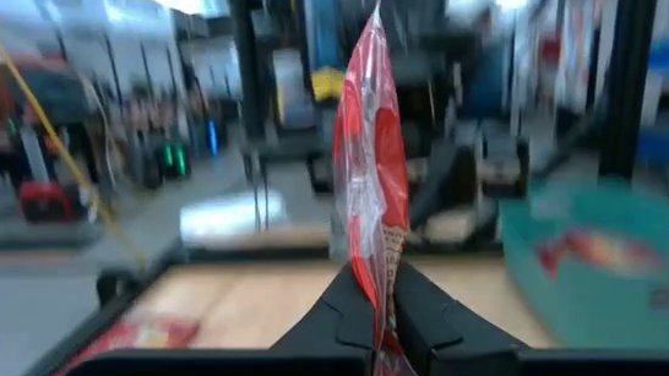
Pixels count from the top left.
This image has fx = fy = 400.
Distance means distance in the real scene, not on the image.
Operator: dist point (x=9, y=25) to point (x=164, y=199)? A rough figure will do. Tell me briefly.
Robot: Around 2.3 meters, point to point.
Operator: Please tell me the depth of point (x=281, y=172) as seen from the camera. A rough figure will do. Tell me briefly.
Robot: Point (x=281, y=172) sits about 1.1 meters away.
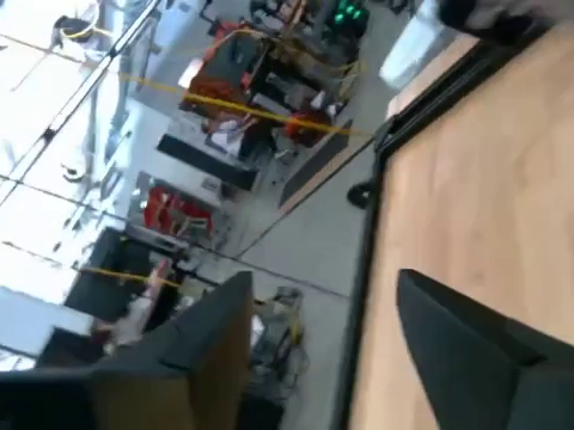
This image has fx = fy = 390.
Operator: dist point (x=177, y=139) to point (x=138, y=262)? A rough figure will do. Tell me briefly.
Robot: Around 2.7 meters, point to point.
Operator: Please tell me the depth of point (x=101, y=174) as seen from the camera. A rough figure will do. Tell me briefly.
Robot: Point (x=101, y=174) sits about 4.3 meters away.
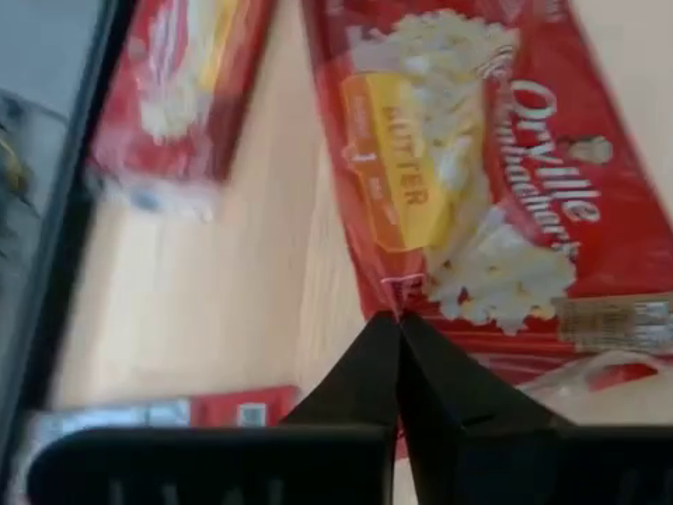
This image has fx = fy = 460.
Operator: dist point (x=91, y=465) to point (x=672, y=54)? A rough figure will do. Tell me briefly.
Robot: Around 0.2 meters, point to point.
Operator: Please tell me the depth of point (x=121, y=100) as seen from the camera. A rough figure will do. Tell me briefly.
Robot: Point (x=121, y=100) sits about 0.3 meters away.
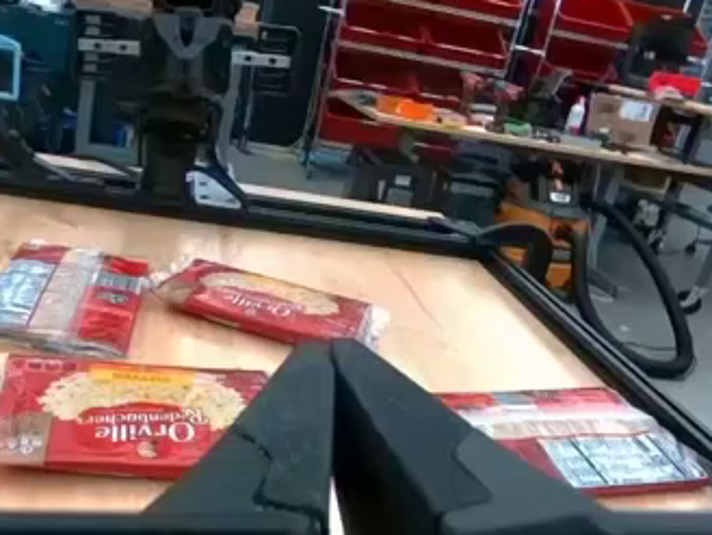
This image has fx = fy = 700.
Operator: dist point (x=587, y=451) to point (x=594, y=358)? A rough figure will do. Tell me briefly.
Robot: Around 0.2 meters, point to point.
Operator: Please tell me the depth of point (x=27, y=226) as seen from the camera. A rough figure will do. Tell me briefly.
Robot: Point (x=27, y=226) sits about 0.6 meters away.
